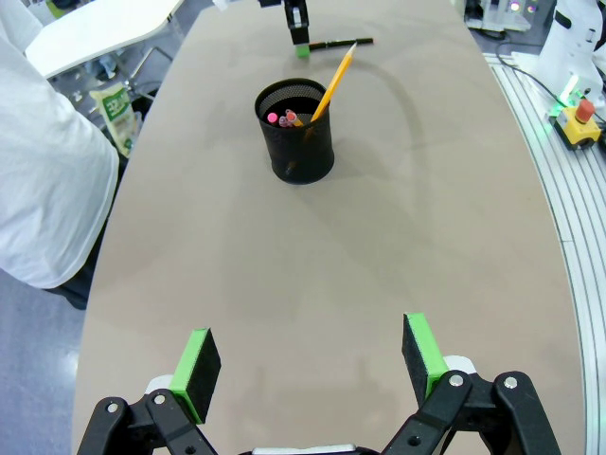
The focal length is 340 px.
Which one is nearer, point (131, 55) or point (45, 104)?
point (45, 104)

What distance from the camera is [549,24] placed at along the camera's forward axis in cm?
210.6

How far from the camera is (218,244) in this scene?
400mm

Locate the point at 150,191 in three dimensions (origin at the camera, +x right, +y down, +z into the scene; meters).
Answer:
(-0.220, -0.060, 0.453)

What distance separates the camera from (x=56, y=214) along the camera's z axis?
1.562ft

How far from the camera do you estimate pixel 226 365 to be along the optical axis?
13.17 inches

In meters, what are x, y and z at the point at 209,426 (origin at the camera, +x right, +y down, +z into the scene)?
(-0.098, 0.198, 0.307)

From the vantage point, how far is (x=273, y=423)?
11.93 inches

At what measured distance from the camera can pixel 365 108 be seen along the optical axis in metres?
0.472

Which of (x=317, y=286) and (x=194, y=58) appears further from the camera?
(x=194, y=58)

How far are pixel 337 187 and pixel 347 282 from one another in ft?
0.397

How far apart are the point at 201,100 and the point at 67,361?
152.5cm

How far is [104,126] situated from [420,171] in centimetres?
189.1

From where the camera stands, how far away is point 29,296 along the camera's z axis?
1.507 m

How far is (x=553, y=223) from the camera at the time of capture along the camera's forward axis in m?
0.357

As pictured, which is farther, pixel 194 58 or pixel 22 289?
pixel 22 289

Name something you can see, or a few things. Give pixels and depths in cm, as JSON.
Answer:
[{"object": "yellow pencil", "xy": [335, 81], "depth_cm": 32.9}]

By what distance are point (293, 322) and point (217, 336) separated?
0.084 m
